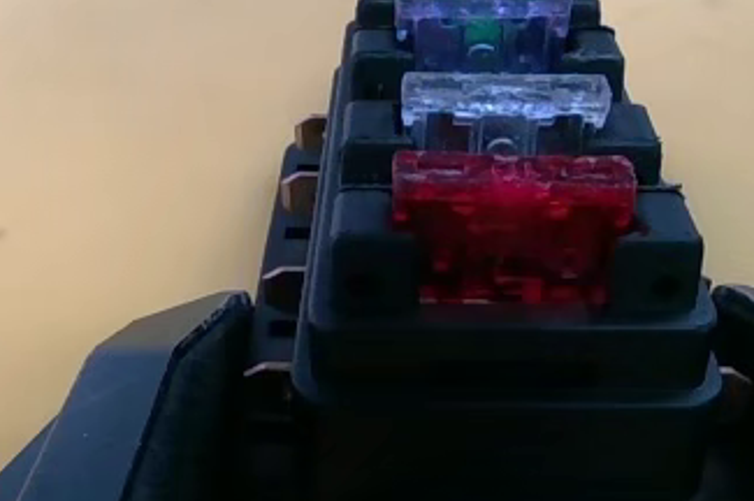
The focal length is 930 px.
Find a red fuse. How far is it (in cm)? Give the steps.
Pixel: (509, 226)
Opposite edges: (397, 227), (629, 227)
Size in the image = 629 − 397 = 232 px
Actual size ≈ 1.9 cm
Depth = focal length × actual size ÷ size in the image = 930 × 1.9 ÷ 232 = 7.6 cm
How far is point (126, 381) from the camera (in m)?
0.07
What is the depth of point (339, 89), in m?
0.12
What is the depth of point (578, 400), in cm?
7.7
